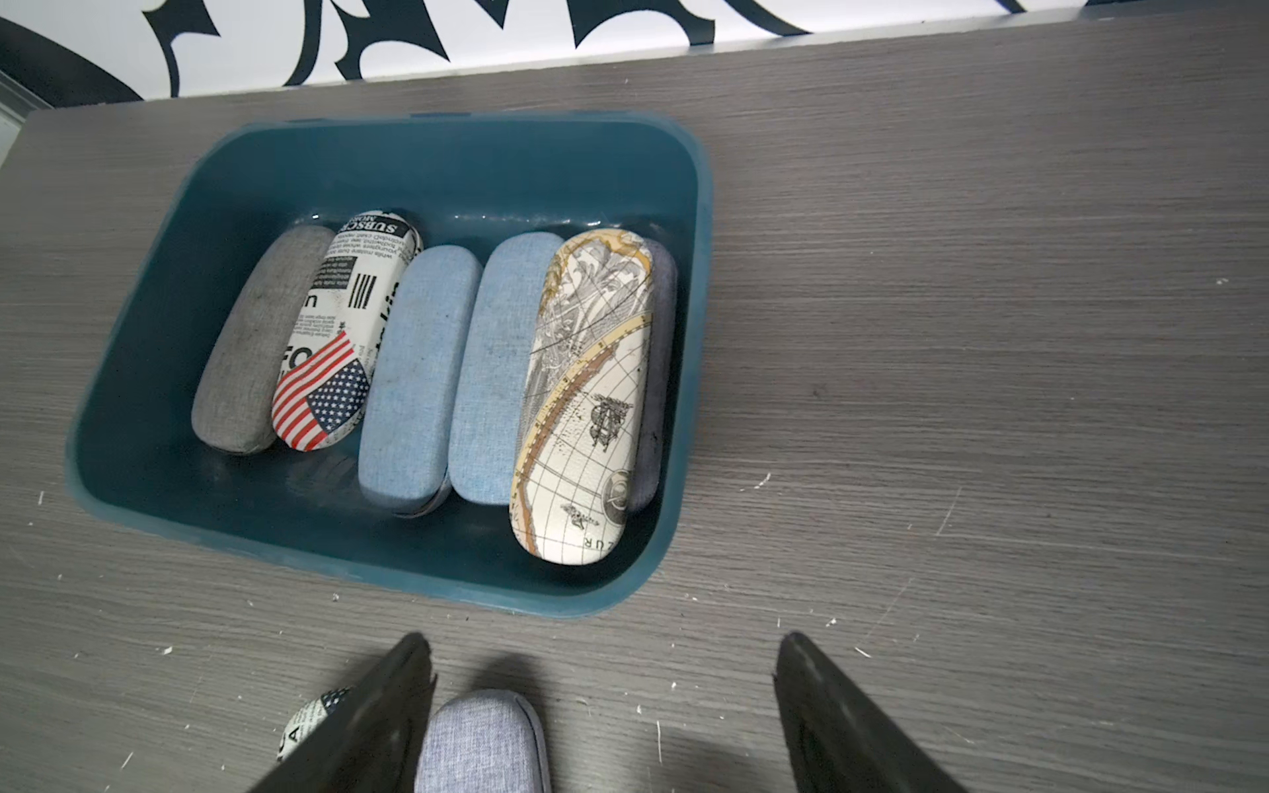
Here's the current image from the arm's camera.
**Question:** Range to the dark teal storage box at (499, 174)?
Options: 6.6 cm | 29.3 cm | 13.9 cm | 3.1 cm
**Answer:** 29.3 cm

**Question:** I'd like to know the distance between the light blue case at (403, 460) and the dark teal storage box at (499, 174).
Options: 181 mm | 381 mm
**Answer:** 181 mm

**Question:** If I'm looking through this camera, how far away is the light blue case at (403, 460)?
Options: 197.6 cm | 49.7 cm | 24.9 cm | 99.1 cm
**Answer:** 24.9 cm

